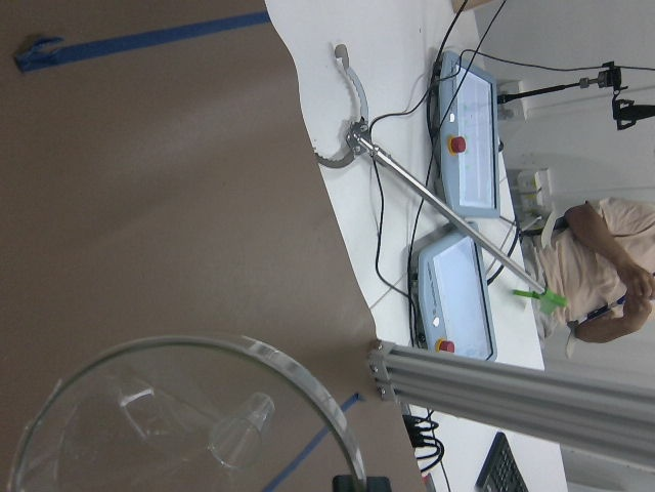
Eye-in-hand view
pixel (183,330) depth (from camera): 37.8 cm
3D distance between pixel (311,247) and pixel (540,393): 25.0 cm
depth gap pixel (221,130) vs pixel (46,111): 9.8 cm
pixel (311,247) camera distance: 48.2 cm
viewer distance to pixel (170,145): 36.7 cm
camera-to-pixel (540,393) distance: 42.1 cm
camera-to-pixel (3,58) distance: 28.5 cm
